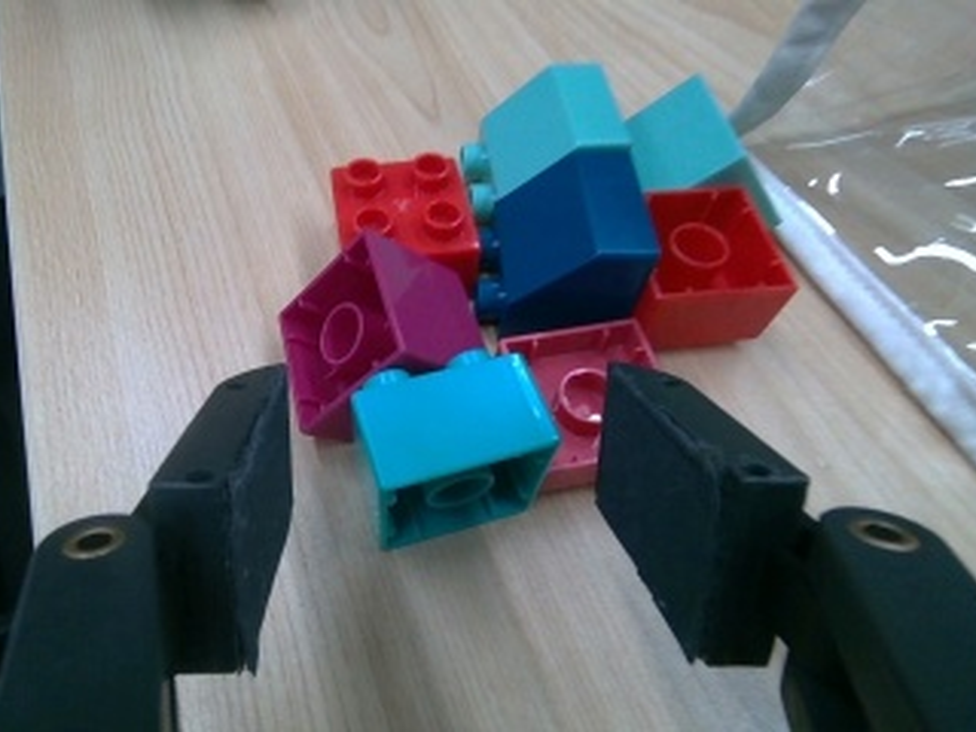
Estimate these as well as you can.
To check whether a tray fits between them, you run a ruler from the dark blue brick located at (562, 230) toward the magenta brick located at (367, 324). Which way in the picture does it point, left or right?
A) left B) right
A

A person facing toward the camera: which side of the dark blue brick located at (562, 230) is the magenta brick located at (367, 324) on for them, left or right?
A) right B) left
A

